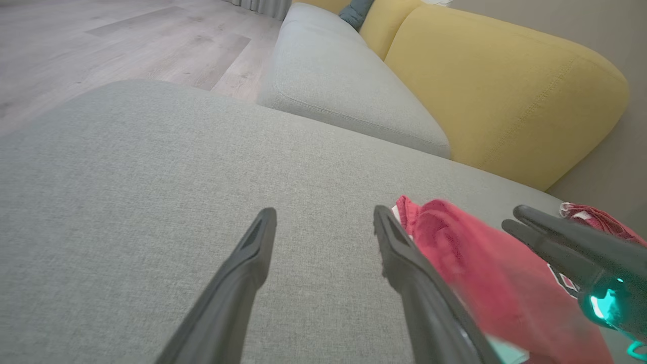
* **true distance the spot at pixel column 179, row 219 to the wood floor located at column 126, row 40:** 66.7 inches.
* **extra depth of the spot at pixel column 189, row 38 over the spot at pixel column 116, row 90:** 51.4 inches.
* **the wood floor located at column 126, row 40 to the spot at pixel column 179, row 219 depth separation:** 43.1 inches.
* **farther target (the spot at pixel column 143, row 46, the spot at pixel column 443, row 36):** The spot at pixel column 143, row 46.
* **distance from camera to the spot at pixel column 213, row 71:** 53.0 inches.
* **the spot at pixel column 284, row 109 distance from viewpoint:** 23.3 inches.
* **point-to-point distance the spot at pixel column 443, row 36–the spot at pixel column 284, row 109:** 32.4 inches.
